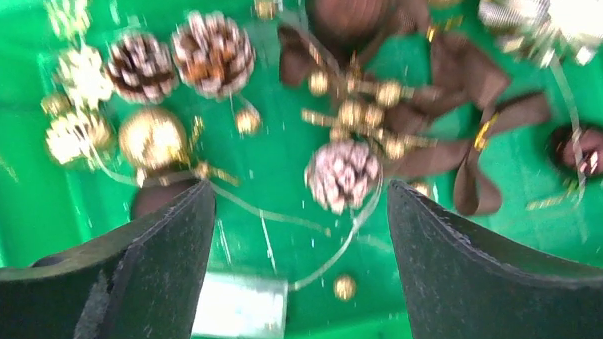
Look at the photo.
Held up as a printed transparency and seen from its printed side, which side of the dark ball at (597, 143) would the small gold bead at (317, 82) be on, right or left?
left
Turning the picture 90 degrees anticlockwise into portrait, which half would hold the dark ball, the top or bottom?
top
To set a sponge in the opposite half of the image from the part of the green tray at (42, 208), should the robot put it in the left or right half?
right
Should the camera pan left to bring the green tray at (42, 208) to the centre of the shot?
yes
